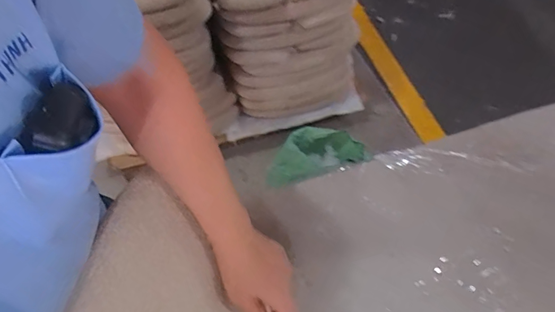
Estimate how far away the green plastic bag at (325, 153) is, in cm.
95.2
